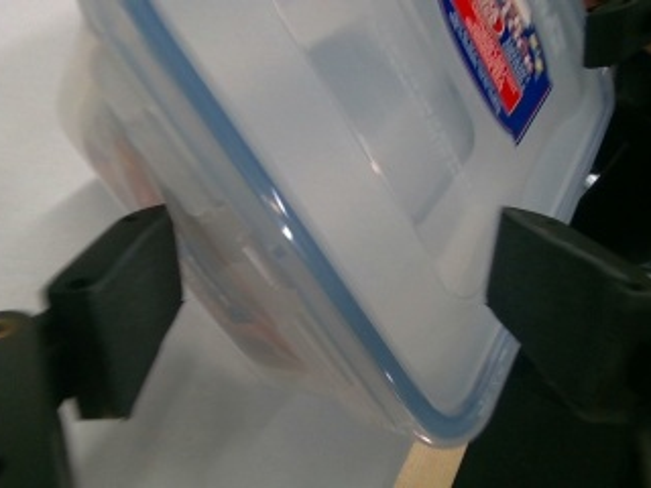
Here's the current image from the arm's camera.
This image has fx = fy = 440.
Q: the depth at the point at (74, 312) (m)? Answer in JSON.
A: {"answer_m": 0.068}
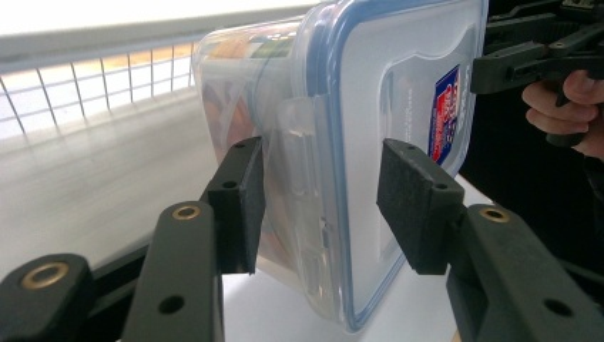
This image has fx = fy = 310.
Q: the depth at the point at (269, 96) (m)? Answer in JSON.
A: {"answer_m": 0.110}
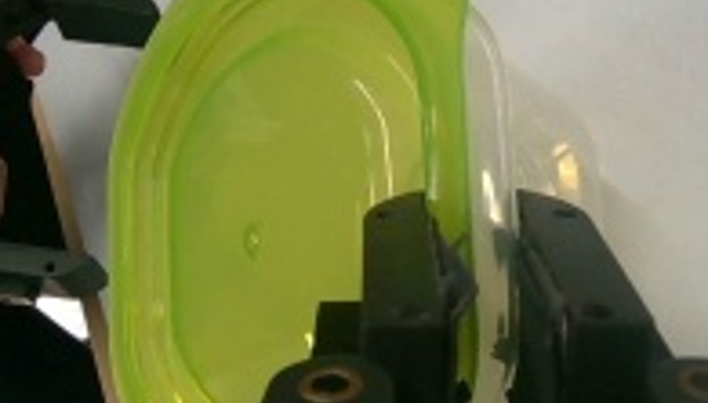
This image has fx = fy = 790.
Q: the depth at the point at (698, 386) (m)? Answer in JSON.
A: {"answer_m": 0.070}
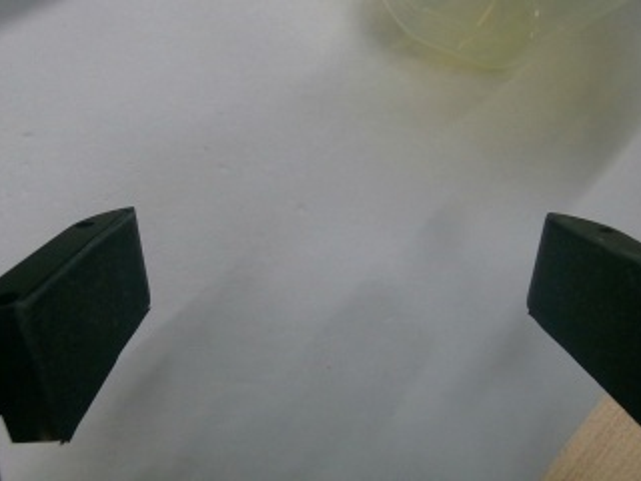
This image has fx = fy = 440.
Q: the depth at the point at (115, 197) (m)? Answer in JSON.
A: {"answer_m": 0.134}
